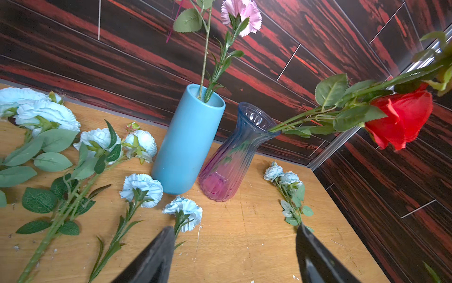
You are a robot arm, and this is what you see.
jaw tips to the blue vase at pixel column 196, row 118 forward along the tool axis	0.183 meters
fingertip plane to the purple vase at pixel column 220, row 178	0.223 meters
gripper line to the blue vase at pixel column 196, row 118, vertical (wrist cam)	0.006 meters up
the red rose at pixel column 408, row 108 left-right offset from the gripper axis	0.191 meters right
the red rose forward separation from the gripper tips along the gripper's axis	0.106 meters
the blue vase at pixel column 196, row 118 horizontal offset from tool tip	0.056 meters left
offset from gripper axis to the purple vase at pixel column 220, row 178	0.024 meters left, 0.139 meters down
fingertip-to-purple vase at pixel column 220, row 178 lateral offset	0.024 meters left
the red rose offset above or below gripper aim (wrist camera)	0.043 meters up
